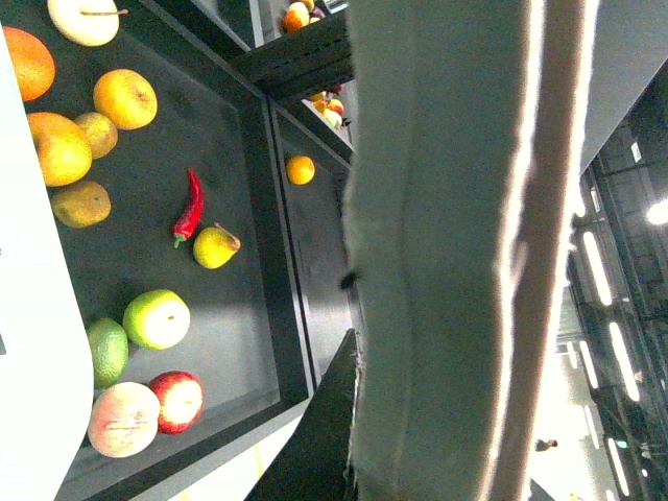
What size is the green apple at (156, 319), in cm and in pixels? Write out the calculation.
True span ~ 7.6 cm
Edges: (143, 293), (170, 345)
Apparent span = sqrt((170 - 143)**2 + (345 - 293)**2) = 59 px
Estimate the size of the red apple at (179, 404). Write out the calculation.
True span ~ 7.3 cm
Edges: (172, 372), (185, 429)
Apparent span = sqrt((185 - 172)**2 + (429 - 372)**2) = 58 px
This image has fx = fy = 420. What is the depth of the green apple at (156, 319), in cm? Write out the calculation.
Depth = focal length * true span / apparent span = 420 * 7.6 / 59 = 54.1 cm
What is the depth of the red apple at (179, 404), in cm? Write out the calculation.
Depth = focal length * true span / apparent span = 420 * 7.3 / 58 = 52.9 cm
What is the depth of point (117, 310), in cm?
53.5
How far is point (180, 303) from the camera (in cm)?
56.1
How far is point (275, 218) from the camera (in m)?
0.878
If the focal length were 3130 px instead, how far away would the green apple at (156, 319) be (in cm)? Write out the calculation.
Depth = focal length * true span / apparent span = 3130 * 7.6 / 59 = 403.2 cm
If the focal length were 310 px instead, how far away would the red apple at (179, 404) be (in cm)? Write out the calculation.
Depth = focal length * true span / apparent span = 310 * 7.3 / 58 = 39.0 cm
